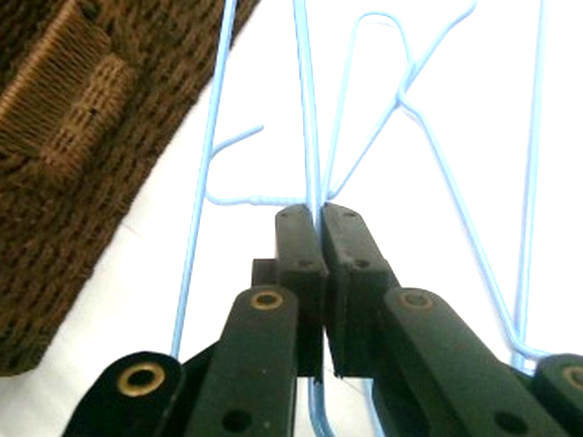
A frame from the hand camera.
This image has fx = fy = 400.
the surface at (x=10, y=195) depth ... 8.4in
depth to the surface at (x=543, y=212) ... 7.6in
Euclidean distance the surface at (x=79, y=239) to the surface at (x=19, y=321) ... 2.6in
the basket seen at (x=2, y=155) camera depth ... 7.9in
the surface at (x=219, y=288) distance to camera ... 9.6in
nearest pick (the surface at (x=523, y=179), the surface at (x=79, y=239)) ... the surface at (x=523, y=179)
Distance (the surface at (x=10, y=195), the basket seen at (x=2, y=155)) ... 1.0in
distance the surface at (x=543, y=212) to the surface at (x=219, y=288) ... 7.1in
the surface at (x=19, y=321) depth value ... 10.0in
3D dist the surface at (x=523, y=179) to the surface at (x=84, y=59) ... 9.6in
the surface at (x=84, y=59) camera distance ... 8.5in
